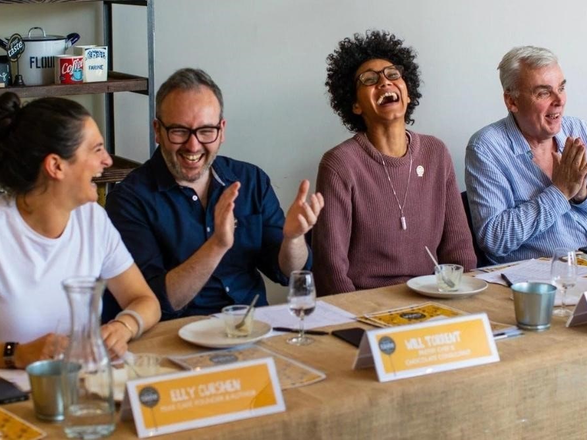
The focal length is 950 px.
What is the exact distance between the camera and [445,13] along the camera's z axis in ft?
12.7

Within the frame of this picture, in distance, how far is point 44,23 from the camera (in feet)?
10.4

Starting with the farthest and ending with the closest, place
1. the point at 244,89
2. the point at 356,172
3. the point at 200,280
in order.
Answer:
the point at 244,89
the point at 356,172
the point at 200,280

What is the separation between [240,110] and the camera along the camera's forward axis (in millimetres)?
3545

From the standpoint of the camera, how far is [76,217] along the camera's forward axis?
6.87 feet

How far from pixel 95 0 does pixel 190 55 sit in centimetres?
38

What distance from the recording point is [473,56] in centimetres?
398

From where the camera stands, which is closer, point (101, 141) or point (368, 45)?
point (101, 141)

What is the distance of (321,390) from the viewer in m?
1.67

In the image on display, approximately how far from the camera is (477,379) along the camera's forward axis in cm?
177

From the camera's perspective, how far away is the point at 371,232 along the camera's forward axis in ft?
9.66

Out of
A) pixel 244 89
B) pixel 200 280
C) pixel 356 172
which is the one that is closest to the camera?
pixel 200 280

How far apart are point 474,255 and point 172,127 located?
114cm

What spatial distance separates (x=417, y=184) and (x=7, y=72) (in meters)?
1.33

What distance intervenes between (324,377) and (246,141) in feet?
6.44

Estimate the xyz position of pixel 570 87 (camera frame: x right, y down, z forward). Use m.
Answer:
(1.22, -0.58, 4.19)

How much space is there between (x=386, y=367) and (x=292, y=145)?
2.05 meters

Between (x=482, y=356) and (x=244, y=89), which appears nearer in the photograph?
(x=482, y=356)

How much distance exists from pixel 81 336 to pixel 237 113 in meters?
2.17

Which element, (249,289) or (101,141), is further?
(249,289)

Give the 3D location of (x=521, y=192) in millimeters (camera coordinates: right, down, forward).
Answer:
(759, -91, 3174)

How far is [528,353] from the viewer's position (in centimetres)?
187

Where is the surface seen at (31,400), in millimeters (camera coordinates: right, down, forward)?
(-432, 297, 1555)
